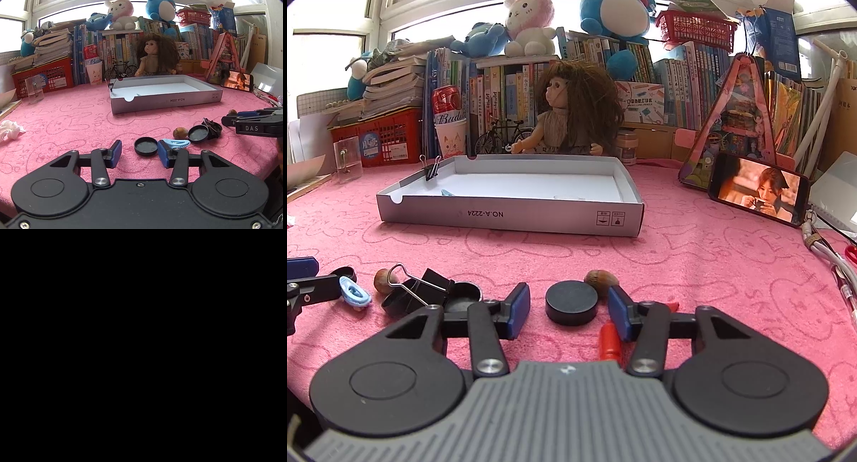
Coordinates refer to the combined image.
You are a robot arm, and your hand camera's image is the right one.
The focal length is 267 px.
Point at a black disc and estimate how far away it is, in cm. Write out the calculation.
Position in the image: (571, 307)
Endpoints: (545, 303), (597, 303)
Span in pixels = 597 − 545 = 52 px
True span ≈ 3.1 cm
Depth = focal length × true span / span in pixels = 267 × 3.1 / 52 = 15.9 cm
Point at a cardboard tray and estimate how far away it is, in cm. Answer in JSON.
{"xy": [514, 217], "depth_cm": 25.3}
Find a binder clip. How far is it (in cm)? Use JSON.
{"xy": [420, 290], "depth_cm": 14.2}
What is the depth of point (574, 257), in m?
0.222
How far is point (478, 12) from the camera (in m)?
0.629
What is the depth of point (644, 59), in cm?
54.6
